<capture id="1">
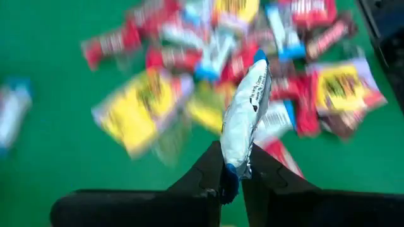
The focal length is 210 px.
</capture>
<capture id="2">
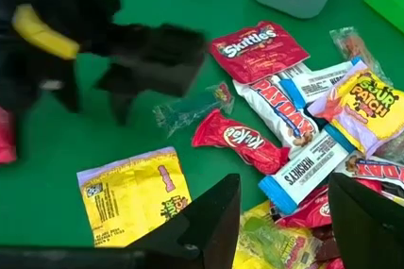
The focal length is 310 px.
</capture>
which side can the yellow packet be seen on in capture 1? Left.
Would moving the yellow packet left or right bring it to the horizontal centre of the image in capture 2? Right.
